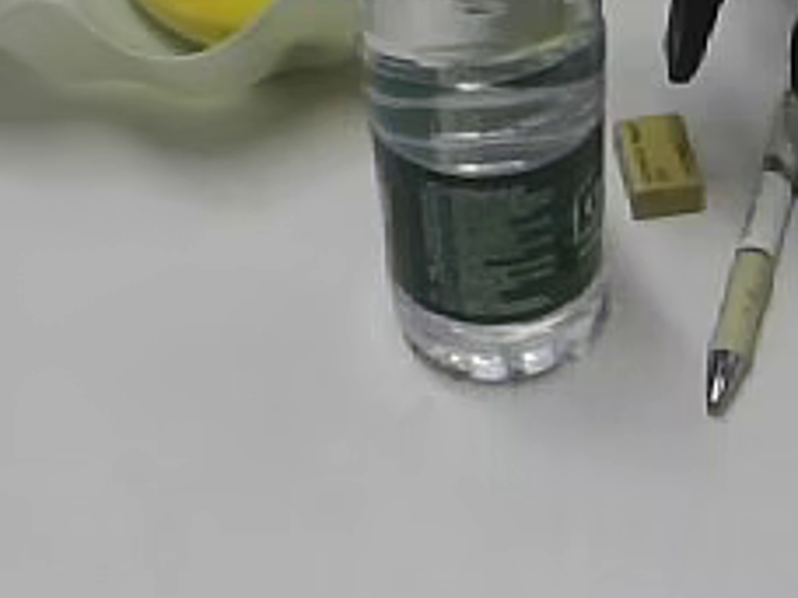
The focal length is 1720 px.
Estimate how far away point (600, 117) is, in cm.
41.4
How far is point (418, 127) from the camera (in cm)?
39.0
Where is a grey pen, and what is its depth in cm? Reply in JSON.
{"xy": [796, 138], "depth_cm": 51.7}
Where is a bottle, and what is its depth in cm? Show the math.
Pixel: (484, 15)
Edges: (365, 50), (603, 50)
Span in pixels = 603 - 365 = 238 px
Real span ~ 5.4 cm
Distance from the camera = focal length * real span / span in pixels = 1720 * 5.4 / 238 = 39.0 cm
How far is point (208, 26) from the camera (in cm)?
52.5
